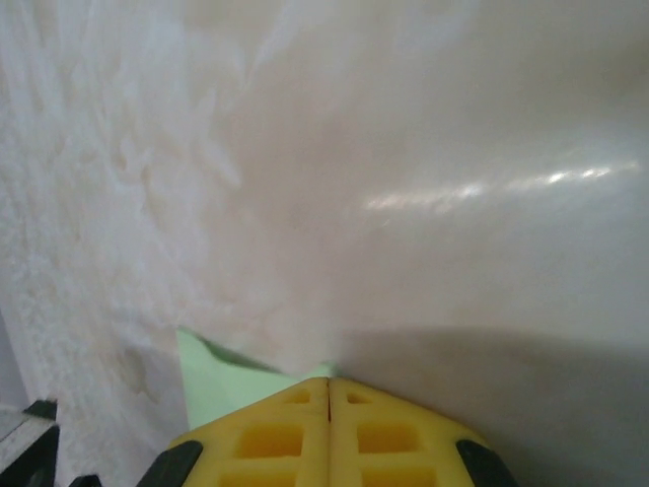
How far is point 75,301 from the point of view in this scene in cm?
24.8

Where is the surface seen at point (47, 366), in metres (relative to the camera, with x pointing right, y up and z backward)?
(-0.274, -0.117, -0.390)

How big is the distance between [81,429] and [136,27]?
359mm

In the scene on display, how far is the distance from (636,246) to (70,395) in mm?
412

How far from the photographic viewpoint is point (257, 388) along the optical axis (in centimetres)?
11.9

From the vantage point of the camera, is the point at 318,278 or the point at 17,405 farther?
the point at 17,405

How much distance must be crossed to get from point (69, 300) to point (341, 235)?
250mm

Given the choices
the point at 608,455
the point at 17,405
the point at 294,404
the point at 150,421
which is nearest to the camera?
the point at 608,455

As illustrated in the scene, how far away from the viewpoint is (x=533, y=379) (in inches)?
2.41

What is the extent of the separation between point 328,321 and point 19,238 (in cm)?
35.0

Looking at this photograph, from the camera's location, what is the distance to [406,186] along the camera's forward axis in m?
0.069

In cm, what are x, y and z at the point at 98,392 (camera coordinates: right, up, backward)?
(-15.1, -9.6, -26.4)

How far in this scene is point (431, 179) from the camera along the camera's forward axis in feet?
0.213

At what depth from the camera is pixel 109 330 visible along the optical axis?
0.212 metres

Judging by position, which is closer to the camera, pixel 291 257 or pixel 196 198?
pixel 291 257

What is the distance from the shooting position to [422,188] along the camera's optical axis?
0.067 metres

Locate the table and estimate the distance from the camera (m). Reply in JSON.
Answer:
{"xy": [426, 152], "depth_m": 0.065}

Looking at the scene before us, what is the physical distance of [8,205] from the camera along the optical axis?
32.9cm
